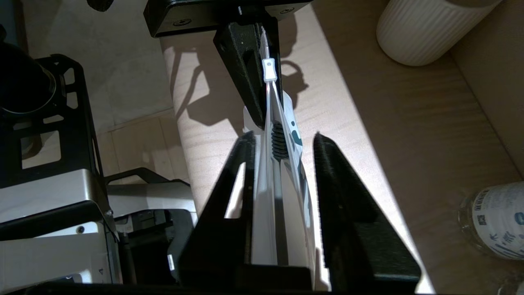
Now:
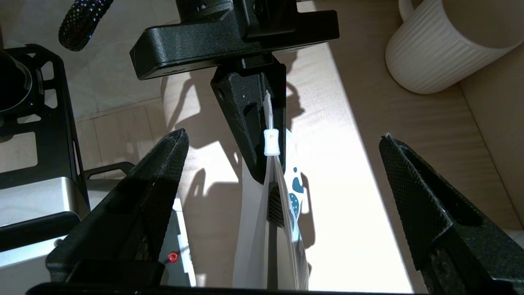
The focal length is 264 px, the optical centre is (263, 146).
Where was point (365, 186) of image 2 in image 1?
[363, 154]
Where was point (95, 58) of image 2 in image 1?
[112, 76]
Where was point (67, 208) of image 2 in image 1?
[87, 197]
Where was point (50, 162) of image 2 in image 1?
[72, 157]
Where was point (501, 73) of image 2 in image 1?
[489, 37]
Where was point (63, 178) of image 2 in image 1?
[83, 170]
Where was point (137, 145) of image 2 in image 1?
[153, 154]
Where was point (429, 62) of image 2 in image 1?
[415, 31]
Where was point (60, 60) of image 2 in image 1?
[80, 67]
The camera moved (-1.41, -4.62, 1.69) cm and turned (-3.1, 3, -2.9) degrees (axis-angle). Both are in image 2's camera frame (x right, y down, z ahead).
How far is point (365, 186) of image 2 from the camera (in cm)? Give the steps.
Same point in image 1: (363, 154)
Lens distortion: small
With the camera's turn undone = (363, 154) rotated by (3.1, -3, 2.9) degrees = (347, 144)
Disparity in y = 144 − 186 = -42 px
Pixels from centre = 144 − 146 = -2 px
Depth = (focal length × move down − pixels from centre × move ahead) ÷ disparity = (264 × (-4.62) − (-2) × 1.69) ÷ (-42) = (-1219.68 − (-3.38)) ÷ (-42) = -1216.3 ÷ (-42) = 29.0 cm
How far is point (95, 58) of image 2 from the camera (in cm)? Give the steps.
Same point in image 1: (112, 76)
Lens distortion: small
With the camera's turn undone = (112, 76) rotated by (3.1, -3, 2.9) degrees = (95, 50)
Disparity in y = 50 − 58 = -8 px, too small to triangulate
Depth by eye ≈ 118.6 cm
